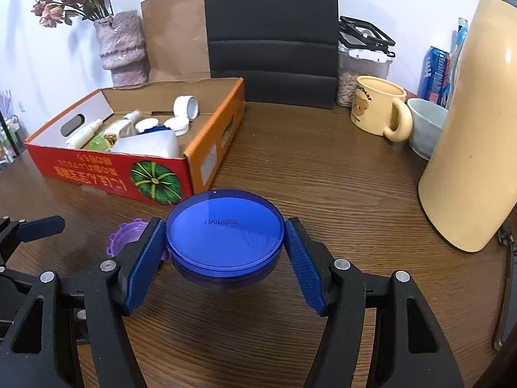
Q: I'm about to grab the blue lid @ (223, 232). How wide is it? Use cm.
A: roughly 6.1 centimeters
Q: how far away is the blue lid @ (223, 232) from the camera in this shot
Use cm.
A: roughly 11.1 centimeters
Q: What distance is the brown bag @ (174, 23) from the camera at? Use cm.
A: roughly 44.3 centimeters
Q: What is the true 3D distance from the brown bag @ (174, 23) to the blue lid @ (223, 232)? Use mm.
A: roughly 502 millimeters
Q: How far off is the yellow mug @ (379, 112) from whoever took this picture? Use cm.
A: roughly 28.5 centimeters
